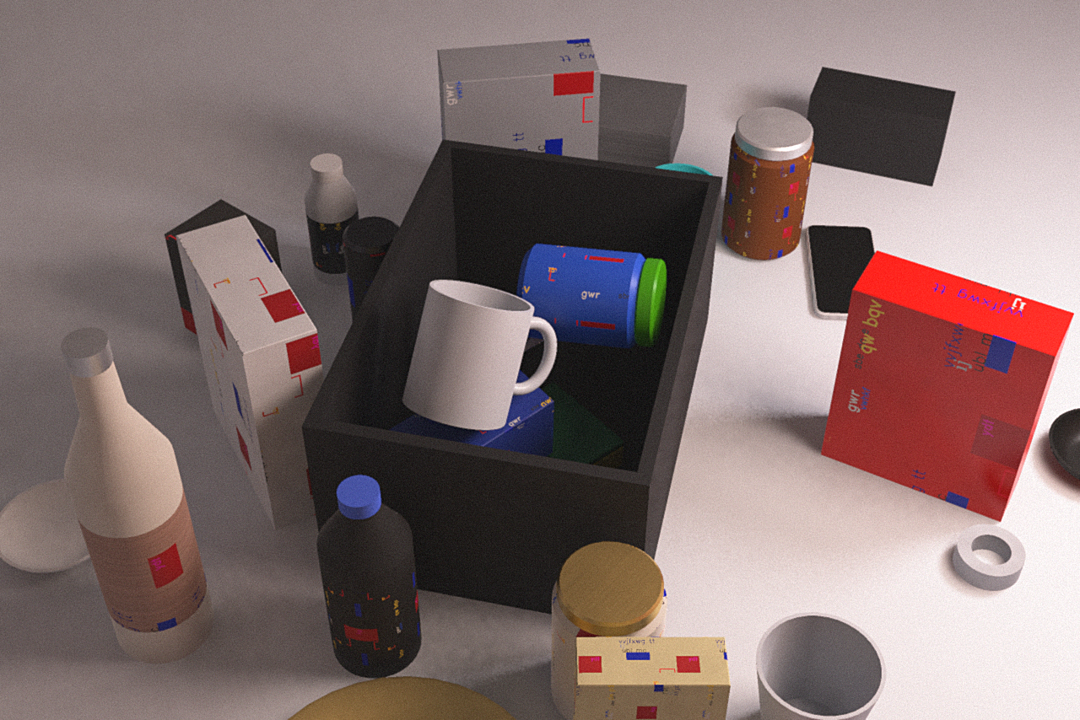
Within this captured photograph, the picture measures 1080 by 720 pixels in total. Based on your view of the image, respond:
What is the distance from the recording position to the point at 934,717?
1088mm

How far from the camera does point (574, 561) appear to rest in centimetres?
102.6

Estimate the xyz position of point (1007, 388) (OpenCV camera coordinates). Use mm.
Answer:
(365, 22, 1136)

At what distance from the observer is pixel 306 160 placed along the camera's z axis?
1.610 m

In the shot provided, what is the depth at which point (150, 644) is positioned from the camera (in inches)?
43.52

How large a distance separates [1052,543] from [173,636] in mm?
715

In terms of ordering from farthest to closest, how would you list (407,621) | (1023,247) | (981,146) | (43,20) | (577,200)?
(43,20) → (981,146) → (1023,247) → (577,200) → (407,621)

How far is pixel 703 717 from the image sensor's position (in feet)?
3.035

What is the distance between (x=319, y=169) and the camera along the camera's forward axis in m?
1.373

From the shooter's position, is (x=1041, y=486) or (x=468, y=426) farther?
(x=1041, y=486)

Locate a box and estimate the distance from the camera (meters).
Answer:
[878, 125], 1.547 meters

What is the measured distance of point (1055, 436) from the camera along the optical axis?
1.278m

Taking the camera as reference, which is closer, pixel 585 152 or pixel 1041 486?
pixel 1041 486

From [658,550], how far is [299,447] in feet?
1.006

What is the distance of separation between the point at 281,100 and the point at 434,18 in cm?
25.3

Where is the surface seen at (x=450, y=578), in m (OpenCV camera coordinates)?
(-0.071, 0.174, 1.155)

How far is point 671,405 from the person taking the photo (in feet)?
3.648

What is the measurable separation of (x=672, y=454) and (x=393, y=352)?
0.254 metres
